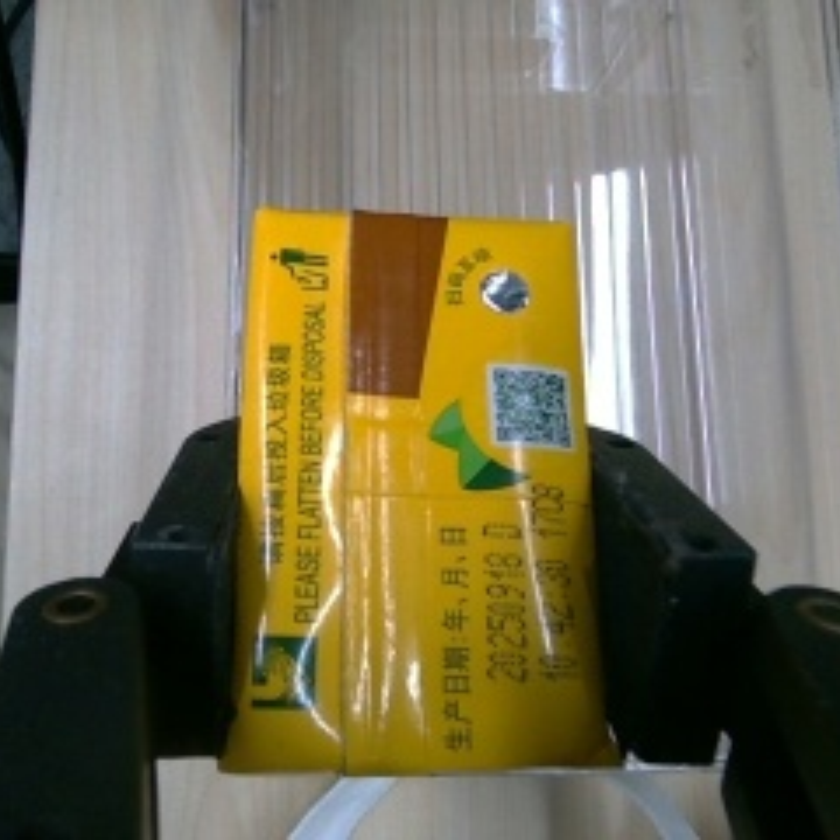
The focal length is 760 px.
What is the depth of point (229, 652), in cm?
7.8
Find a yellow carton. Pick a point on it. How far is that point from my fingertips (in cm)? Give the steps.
Where the fingertips would meet: at (392, 464), depth ≈ 11.2 cm
Yellow carton: at (418, 652), depth ≈ 7.9 cm
Ahead = object depth − fingertip depth = 7.9 − 11.2 = -3.3 cm
Right of the fingertips ≈ 0.0 cm
Down from the fingertips ≈ 1.8 cm
Distance = √(ahead² + right² + down²) = √((-3.3)² + 0.0² + 1.8²) = 3.8 cm
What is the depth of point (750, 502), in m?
0.25
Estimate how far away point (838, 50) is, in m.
0.29
